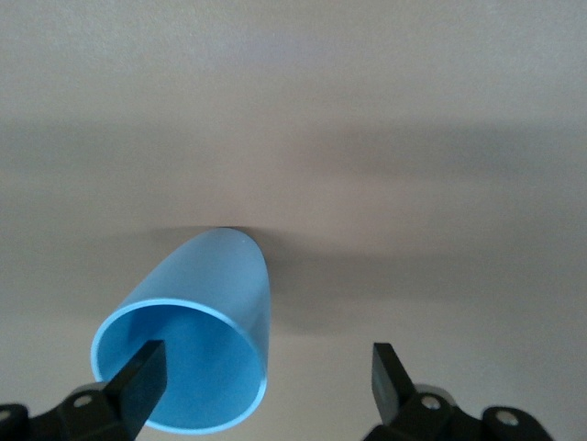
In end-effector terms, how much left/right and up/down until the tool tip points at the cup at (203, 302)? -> 1.1 in left, 1.1 in up
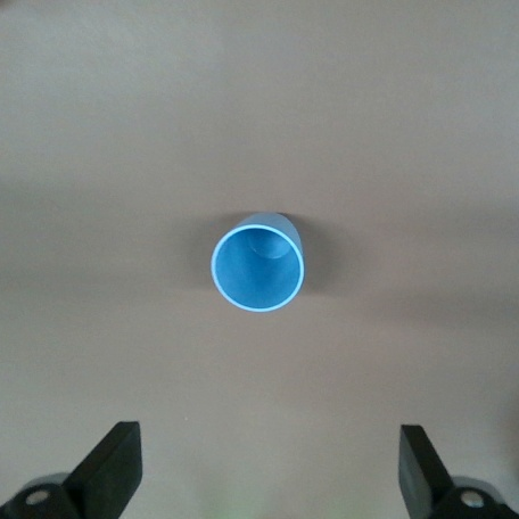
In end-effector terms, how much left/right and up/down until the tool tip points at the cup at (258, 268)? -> 1.3 in left, 1.3 in up
